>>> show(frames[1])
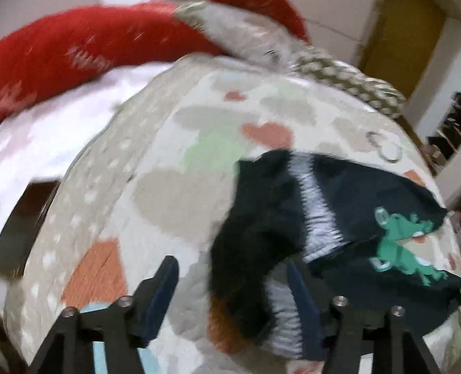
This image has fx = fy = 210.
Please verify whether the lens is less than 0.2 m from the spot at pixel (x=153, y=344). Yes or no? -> Yes
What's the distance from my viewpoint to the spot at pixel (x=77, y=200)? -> About 0.205 m
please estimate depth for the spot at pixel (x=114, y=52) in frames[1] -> About 0.399 m
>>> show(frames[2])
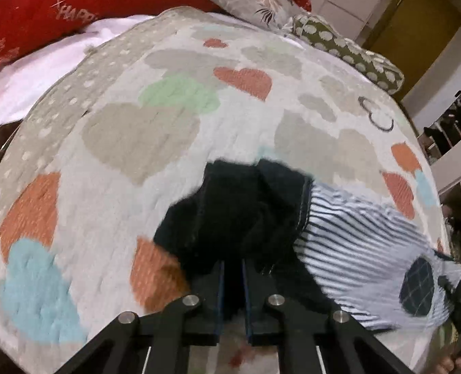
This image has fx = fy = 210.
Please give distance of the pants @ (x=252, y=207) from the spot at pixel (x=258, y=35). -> About 0.497 m
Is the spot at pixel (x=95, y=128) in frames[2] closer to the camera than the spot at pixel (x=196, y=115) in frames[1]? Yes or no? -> Yes
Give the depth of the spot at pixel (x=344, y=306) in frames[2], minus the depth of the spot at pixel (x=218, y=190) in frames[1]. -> -0.110 m
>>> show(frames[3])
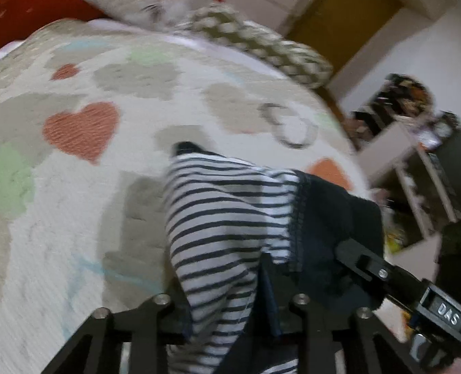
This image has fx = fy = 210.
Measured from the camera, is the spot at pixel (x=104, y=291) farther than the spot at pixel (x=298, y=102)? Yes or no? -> No
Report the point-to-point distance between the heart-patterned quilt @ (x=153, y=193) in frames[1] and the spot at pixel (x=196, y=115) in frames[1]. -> About 0.178 m
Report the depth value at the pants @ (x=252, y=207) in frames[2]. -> About 0.126 m
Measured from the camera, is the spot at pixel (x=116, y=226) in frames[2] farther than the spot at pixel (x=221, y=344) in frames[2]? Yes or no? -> Yes
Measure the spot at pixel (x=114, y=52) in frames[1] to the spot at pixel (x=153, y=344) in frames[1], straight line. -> About 0.608 m
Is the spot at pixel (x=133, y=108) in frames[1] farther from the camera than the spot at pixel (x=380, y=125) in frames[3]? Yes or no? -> No
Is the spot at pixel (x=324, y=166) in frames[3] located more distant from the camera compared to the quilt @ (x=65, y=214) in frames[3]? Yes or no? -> Yes
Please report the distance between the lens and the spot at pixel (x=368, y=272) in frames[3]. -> About 0.103 m
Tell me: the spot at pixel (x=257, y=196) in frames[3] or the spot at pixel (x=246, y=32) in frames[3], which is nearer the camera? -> The spot at pixel (x=257, y=196) in frames[3]
